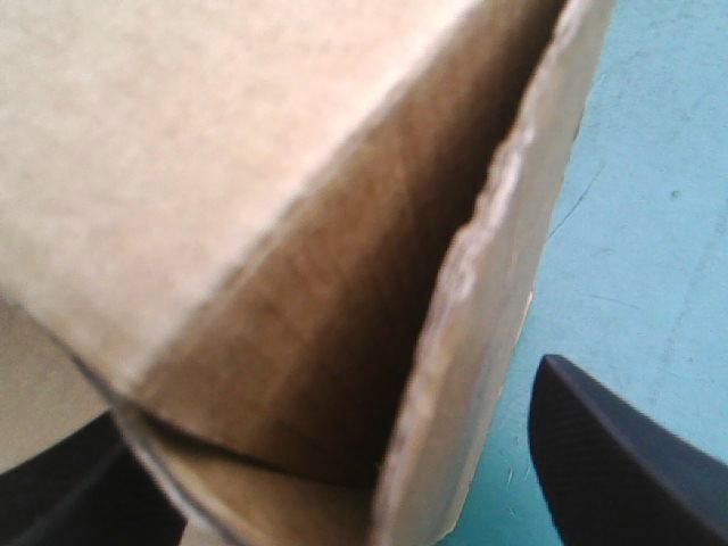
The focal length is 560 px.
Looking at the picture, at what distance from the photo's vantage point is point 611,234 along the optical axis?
23.9 centimetres

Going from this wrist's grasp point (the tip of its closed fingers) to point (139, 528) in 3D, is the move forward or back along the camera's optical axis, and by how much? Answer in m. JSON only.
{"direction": "back", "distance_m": 0.035}

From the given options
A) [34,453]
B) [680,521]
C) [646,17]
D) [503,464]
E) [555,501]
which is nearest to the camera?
[680,521]

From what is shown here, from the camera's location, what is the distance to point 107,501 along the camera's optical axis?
7.6cm

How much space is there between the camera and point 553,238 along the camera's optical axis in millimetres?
243

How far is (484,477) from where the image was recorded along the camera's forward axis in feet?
0.70

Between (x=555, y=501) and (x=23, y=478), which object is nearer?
(x=23, y=478)

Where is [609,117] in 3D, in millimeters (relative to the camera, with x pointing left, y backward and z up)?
(-113, -260, 59)

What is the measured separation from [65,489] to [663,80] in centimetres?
28.1

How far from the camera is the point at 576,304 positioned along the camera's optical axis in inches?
9.08

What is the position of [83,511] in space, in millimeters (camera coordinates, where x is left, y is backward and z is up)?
(34, -70, -32)

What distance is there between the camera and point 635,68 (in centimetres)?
26.6

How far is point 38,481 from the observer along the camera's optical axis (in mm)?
73

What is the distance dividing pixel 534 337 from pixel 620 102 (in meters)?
0.12

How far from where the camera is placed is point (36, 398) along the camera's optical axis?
250 mm

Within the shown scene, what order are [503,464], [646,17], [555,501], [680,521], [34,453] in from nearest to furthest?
[680,521], [555,501], [503,464], [34,453], [646,17]

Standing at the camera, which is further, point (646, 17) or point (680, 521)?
point (646, 17)

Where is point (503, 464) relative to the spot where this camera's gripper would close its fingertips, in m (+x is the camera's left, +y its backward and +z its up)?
(-0.051, -0.090, -0.050)

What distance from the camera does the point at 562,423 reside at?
0.10m

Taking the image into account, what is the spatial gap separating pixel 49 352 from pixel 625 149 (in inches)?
10.82

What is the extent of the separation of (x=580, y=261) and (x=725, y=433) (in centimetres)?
8.0

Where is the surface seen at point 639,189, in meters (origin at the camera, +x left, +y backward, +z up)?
(-0.120, -0.245, 0.025)

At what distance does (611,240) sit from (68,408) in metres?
0.24

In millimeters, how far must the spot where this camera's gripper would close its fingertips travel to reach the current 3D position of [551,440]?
38

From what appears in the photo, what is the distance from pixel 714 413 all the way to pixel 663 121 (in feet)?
0.42

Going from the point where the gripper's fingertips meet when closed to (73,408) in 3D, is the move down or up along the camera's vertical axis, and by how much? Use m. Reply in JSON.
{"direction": "down", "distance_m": 0.038}

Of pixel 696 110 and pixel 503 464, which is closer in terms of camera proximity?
pixel 503 464
